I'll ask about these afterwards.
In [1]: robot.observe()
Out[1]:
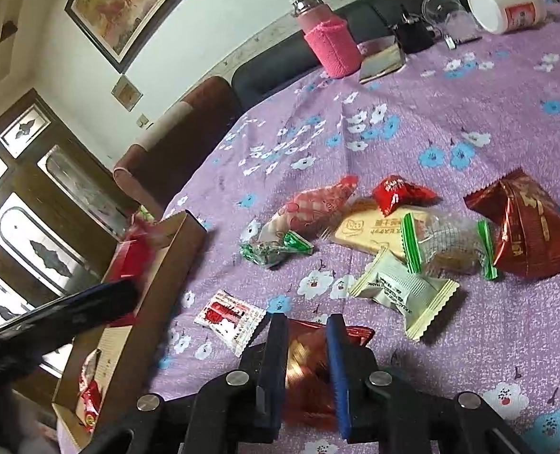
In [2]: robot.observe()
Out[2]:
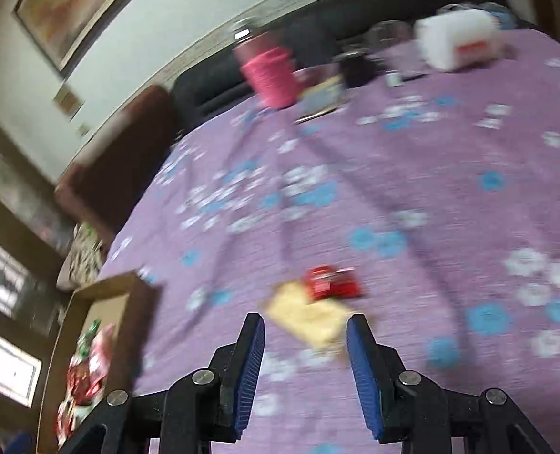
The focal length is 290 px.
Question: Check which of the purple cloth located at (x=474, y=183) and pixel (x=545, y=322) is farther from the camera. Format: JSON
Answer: {"result": "purple cloth located at (x=474, y=183)"}

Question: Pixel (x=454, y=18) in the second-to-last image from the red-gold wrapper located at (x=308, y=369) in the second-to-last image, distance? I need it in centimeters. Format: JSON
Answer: {"result_cm": 53.0}

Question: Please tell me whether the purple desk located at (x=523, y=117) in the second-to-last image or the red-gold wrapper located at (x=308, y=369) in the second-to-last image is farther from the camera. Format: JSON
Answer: {"result": "purple desk"}

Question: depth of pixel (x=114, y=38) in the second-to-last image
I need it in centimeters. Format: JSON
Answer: {"result_cm": 175.1}

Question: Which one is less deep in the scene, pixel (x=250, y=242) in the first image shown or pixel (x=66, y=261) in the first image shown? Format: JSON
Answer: {"result": "pixel (x=250, y=242) in the first image shown"}

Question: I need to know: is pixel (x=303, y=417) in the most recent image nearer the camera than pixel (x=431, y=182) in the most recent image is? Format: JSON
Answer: {"result": true}

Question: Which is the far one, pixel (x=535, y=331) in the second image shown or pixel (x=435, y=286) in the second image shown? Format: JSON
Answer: {"result": "pixel (x=435, y=286) in the second image shown"}

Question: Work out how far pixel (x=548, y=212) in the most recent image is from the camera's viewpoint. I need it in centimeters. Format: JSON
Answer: {"result_cm": 15.2}

